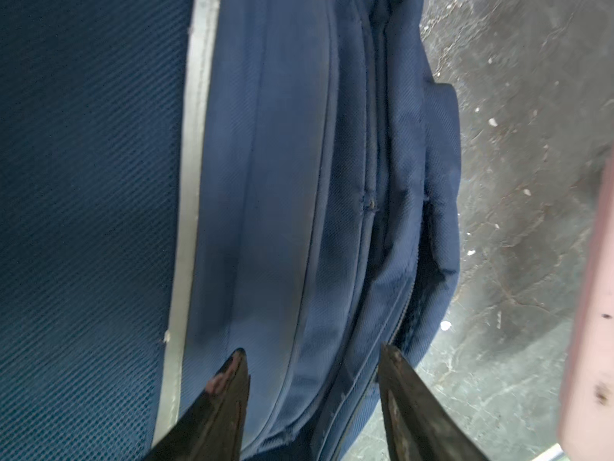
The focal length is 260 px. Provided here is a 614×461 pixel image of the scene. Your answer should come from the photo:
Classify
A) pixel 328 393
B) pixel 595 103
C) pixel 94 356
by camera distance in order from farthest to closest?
pixel 595 103
pixel 328 393
pixel 94 356

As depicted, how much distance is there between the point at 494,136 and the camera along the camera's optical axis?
17.4 centimetres

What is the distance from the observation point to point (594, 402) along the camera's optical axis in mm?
136

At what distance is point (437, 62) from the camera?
0.163 meters

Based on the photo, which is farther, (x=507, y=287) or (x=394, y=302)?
(x=507, y=287)

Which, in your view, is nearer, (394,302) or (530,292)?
(394,302)

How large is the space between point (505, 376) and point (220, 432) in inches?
9.32

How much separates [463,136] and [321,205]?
0.131m

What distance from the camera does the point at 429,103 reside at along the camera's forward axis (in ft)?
0.380

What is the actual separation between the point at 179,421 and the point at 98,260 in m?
0.071

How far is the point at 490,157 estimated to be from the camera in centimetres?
17.6

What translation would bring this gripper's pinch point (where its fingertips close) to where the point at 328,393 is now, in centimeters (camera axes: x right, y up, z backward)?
(0.9, -3.1, -3.9)

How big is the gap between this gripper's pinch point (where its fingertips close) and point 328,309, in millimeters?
31

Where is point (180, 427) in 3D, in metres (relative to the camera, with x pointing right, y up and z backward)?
(-0.030, -0.045, -0.065)

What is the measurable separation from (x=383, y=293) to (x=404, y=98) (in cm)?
8.2

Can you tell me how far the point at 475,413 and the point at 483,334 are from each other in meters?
0.065

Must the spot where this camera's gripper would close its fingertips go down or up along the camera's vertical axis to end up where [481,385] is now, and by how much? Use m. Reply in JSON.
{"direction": "down", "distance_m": 0.070}

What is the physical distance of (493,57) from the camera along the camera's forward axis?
0.541ft

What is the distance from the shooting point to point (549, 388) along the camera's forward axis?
212mm

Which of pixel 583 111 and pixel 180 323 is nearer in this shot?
pixel 180 323

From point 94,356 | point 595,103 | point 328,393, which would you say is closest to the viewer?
point 94,356

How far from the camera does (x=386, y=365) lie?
8.6 cm

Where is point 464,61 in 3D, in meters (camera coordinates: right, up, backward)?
(0.106, 0.105, -0.164)

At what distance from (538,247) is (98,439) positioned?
0.285 metres

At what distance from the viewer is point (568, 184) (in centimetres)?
18.4

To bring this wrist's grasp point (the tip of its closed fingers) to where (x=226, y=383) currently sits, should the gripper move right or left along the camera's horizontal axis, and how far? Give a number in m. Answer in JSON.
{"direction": "left", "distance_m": 0.026}

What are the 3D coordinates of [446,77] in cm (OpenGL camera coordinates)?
(9.4, 9.6, -16.5)
